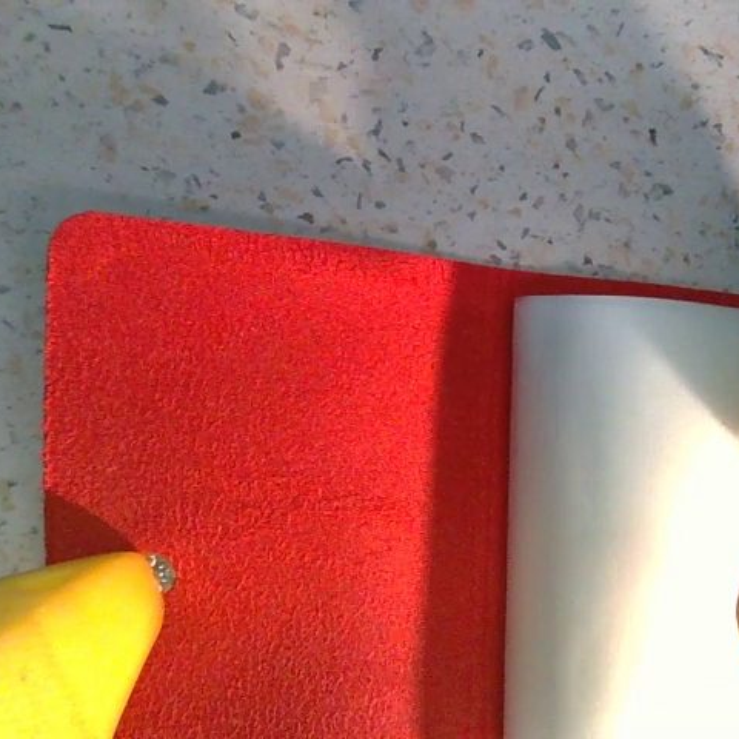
Input: Compute the x-y correction (gripper frame, no approach) needed to point the gripper at the white pocket near column 633, row 508.
Output: 34 mm to the right; 3 mm up
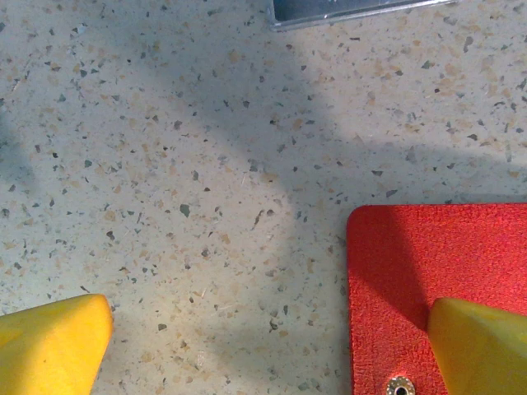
Input: Compute the x-y correction (gripper frame, no approach) needed to point the gripper at the metal snap near column 401, row 383.
Output: 40 mm to the right; 21 mm down
